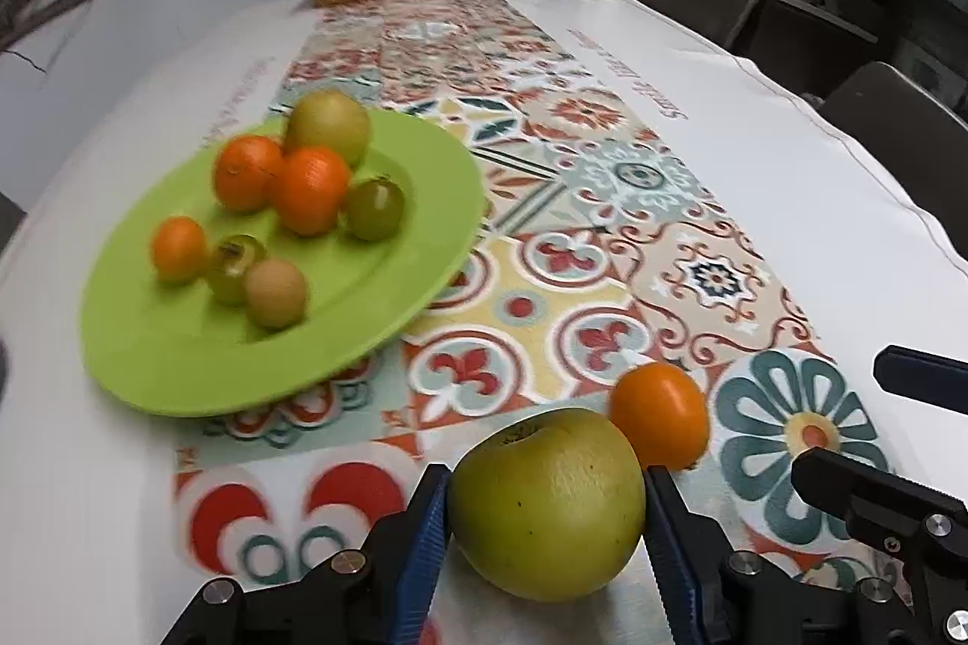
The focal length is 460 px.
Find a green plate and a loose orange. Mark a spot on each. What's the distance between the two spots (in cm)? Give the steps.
Green plate: pixel (177, 375), depth ≈ 13.1 cm
Loose orange: pixel (660, 412), depth ≈ 13.5 cm
Gap in the image plane ≈ 17.1 cm
Depth gap = 13.5 - 13.1 = 0.4 cm
Distance = √(gap in the image plane² + depth gap²) = √(17.1² + 0.4²) = 17.1 cm
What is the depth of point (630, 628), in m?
0.120
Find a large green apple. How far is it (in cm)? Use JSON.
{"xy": [548, 509], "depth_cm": 9.3}
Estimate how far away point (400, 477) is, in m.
0.140
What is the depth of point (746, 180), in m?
0.281
